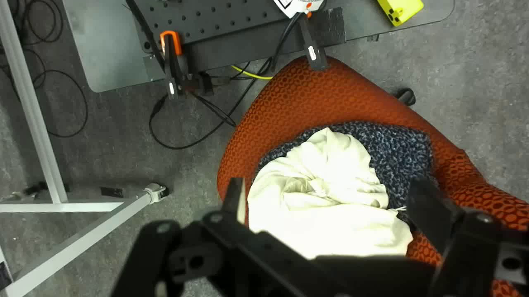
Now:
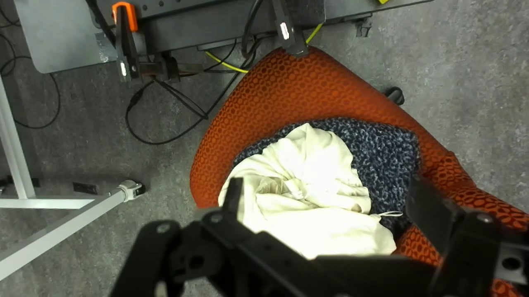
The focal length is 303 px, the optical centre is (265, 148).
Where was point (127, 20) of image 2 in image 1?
[173, 46]
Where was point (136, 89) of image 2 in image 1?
[158, 97]
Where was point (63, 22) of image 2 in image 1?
[114, 48]
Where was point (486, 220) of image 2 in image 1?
on the gripper
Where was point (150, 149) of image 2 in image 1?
[173, 153]
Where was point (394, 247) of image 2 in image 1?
[411, 238]
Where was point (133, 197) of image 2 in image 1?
[158, 199]
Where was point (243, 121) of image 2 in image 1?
[266, 126]
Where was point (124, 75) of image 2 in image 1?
[171, 93]
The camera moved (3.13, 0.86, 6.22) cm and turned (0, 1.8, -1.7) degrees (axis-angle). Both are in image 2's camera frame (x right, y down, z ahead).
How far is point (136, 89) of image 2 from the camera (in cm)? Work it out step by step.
Same point in image 1: (158, 97)
Lens distortion: small
Corrected for the turn = (158, 97) rotated by (0, -1.8, 1.7) degrees = (149, 93)
Parallax in x = 149 − 136 = 13 px
Pixels from centre = 149 − 265 = -116 px
Depth = (focal length × move right − pixels from centre × move ahead) / parallax = (303 × 3.13 − (-116) × 6.22) / 13 = (948.39 − (-721.52)) / 13 = 1669.91 / 13 = 128.5 cm
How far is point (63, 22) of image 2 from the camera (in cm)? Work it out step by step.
Same point in image 1: (114, 48)
Lens distortion: small
Corrected for the turn = (114, 48) rotated by (0, -1.8, 1.7) degrees = (105, 42)
Parallax in x = 105 − 63 = 42 px
Pixels from centre = 105 − 265 = -160 px
Depth = (focal length × move right − pixels from centre × move ahead) / parallax = (303 × 3.13 − (-160) × 6.22) / 42 = (948.39 − (-995.2)) / 42 = 1943.59 / 42 = 46.3 cm
